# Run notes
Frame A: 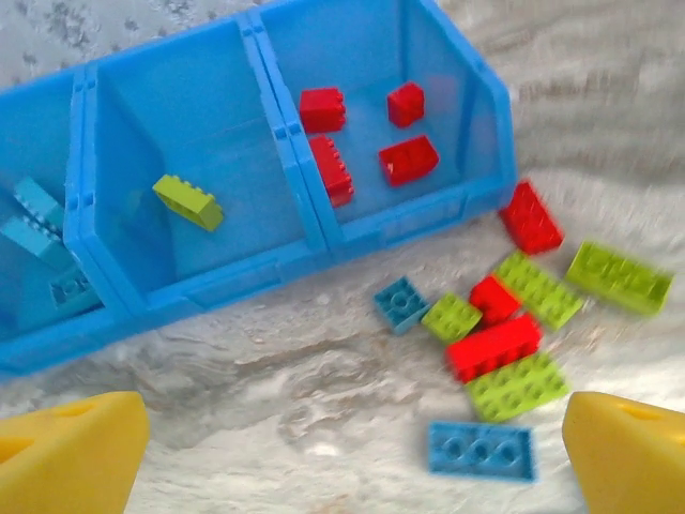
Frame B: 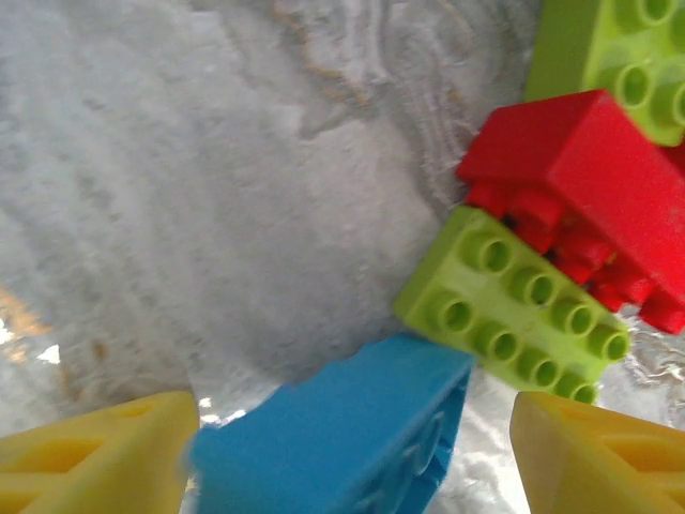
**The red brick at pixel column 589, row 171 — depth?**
0.076 m

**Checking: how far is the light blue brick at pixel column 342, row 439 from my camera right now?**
0.065 m

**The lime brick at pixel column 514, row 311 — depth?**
0.104 m

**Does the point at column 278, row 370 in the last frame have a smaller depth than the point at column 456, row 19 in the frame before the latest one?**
yes

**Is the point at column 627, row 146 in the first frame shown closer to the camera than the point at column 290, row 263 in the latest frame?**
no

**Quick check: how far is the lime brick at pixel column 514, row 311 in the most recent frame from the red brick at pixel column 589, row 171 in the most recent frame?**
0.041 m

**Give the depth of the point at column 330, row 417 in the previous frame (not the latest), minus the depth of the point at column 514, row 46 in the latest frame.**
0.205 m

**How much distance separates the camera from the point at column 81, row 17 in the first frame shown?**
0.443 m

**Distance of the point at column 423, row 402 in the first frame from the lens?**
0.301 m

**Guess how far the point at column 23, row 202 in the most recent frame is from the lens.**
0.078 m

